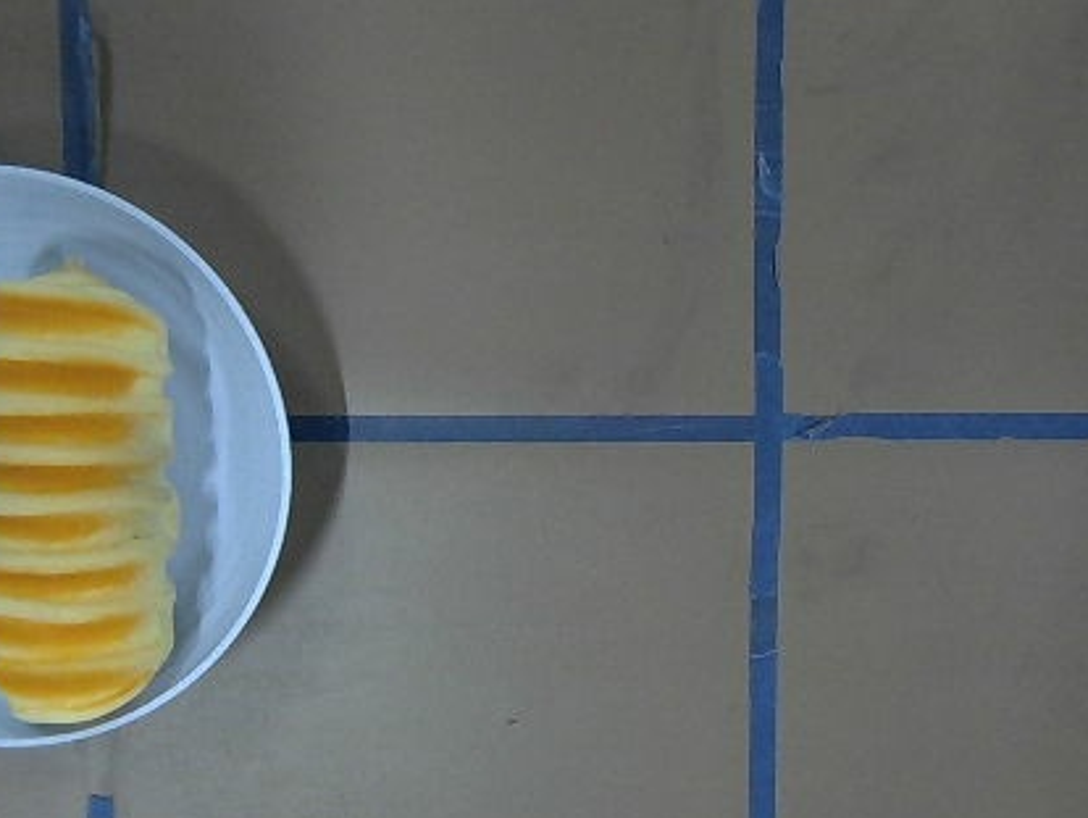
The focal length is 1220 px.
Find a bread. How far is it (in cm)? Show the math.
Position in the image: (69, 501)
Opposite edges: (73, 264), (73, 727)
Size in the image = 727 - 264 = 463 px
Physical size ≈ 15.6 cm
Depth = focal length * physical size / size in the image = 1220 * 15.6 / 463 = 41.1 cm
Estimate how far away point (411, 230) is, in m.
0.436
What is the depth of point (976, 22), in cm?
43.1
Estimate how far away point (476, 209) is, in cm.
43.5
